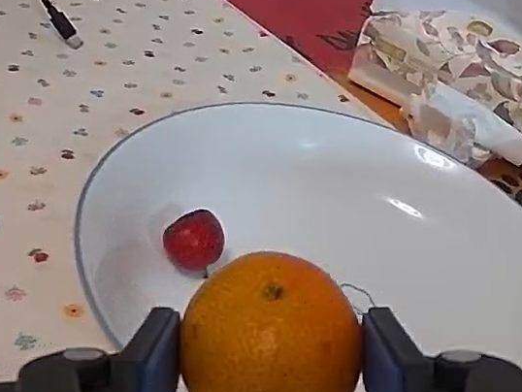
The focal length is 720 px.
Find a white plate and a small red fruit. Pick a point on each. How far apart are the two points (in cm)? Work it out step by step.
White plate: at (430, 204), depth ≈ 34.2 cm
Small red fruit: at (194, 240), depth ≈ 27.9 cm
Gap in the image plane ≈ 10.6 cm
Depth gap = 34.2 - 27.9 = 6.3 cm
Straight-line distance = sqrt(gap in the image plane^2 + depth gap^2) = sqrt(10.6^2 + 6.3^2) = 12.3 cm
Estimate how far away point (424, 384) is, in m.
0.109
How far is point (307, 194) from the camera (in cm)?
33.8
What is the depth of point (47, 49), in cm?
42.1
